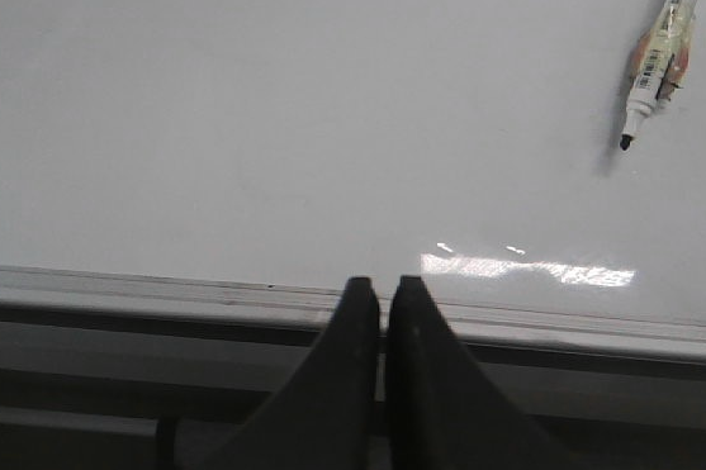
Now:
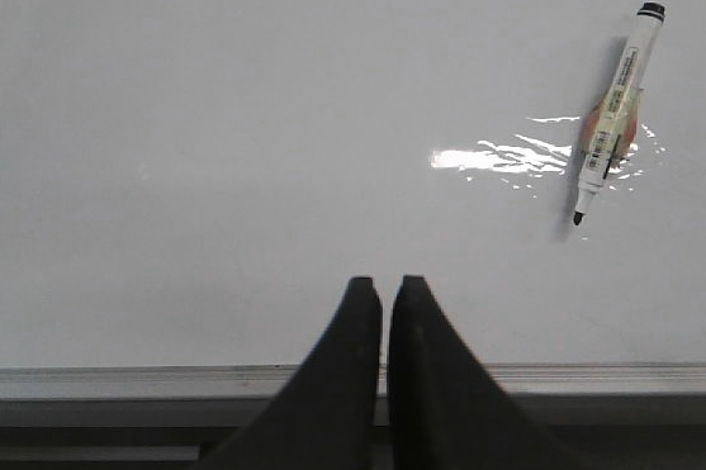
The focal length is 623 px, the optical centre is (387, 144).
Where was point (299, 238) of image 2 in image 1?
[312, 147]
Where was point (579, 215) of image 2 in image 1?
[627, 139]
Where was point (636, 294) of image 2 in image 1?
[688, 241]
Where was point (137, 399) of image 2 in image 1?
[101, 311]
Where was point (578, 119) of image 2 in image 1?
[624, 52]
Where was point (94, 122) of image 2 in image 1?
[106, 8]
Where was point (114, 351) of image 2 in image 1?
[84, 252]
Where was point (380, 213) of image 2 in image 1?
[404, 128]
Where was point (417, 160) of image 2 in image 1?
[449, 76]
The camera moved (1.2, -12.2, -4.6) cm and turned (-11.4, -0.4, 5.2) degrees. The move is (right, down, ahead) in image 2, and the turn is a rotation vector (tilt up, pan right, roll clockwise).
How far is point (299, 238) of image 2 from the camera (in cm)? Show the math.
In image 1: (312, 147)
Lens distortion: small
Corrected for the turn = (312, 147) rotated by (11.4, 0.4, -5.2) degrees = (310, 29)
Shift in y = 29 - 238 = -209 px
Pixels from centre = 29 - 144 = -115 px
Depth = (focal length * move down - pixels from centre * move ahead) / shift = (623 * (-12.2) - (-115) * (-4.6)) / (-209) = (-7600.6 - 529) / (-209) = -8129.6 / (-209) = 38.9 cm
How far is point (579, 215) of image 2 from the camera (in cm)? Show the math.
In image 1: (627, 139)
Lens distortion: small
Corrected for the turn = (627, 139) rotated by (11.4, 0.4, -5.2) degrees = (631, -10)
Shift in y = -10 - 215 = -225 px
Pixels from centre = -10 - 144 = -154 px
Depth = (focal length * move down - pixels from centre * move ahead) / shift = (623 * (-12.2) - (-154) * (-4.6)) / (-225) = (-7600.6 - 708.4) / (-225) = -8309 / (-225) = 36.9 cm
